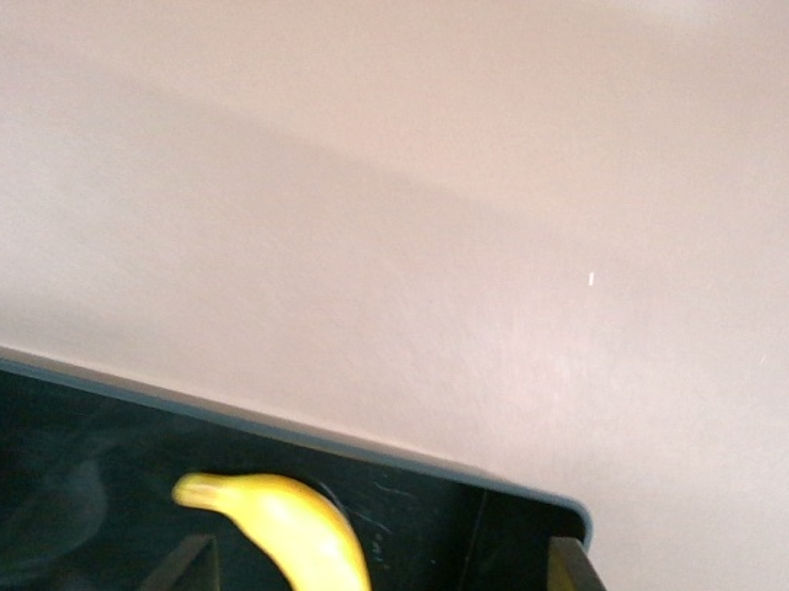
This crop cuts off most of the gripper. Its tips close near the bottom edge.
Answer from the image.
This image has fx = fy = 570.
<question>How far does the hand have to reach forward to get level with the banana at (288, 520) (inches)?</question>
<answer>4.3 in</answer>
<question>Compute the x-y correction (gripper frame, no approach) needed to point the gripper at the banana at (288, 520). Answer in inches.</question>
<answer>Left by 2.1 in; down by 1.1 in</answer>
